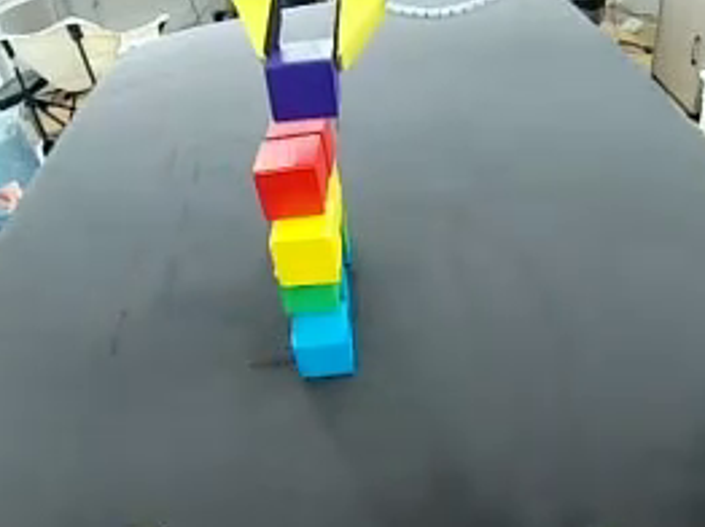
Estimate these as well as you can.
Measured in 3D, the distance from the red cube at [291, 173] to the purple cube at [302, 65] is 5.0 cm.
For the red cube at [291, 173], the width is 3.4 cm.
Seen from the camera, the purple cube at [302, 65] lies at a depth of 23.0 cm.
